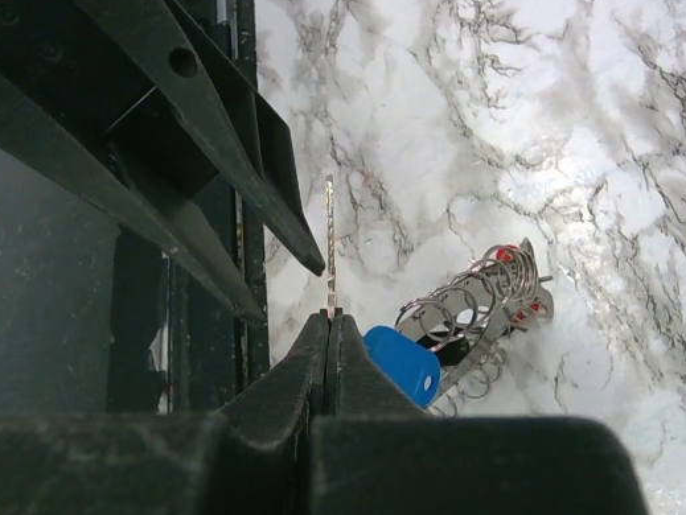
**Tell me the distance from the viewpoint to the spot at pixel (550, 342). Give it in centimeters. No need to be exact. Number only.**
31

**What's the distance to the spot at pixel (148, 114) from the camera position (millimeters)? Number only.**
198

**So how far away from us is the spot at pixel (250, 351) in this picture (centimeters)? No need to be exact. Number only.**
39

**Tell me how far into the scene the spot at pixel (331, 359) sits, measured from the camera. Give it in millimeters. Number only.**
109

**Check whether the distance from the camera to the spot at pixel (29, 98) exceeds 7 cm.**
Yes

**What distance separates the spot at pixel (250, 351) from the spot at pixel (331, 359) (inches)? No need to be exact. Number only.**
12

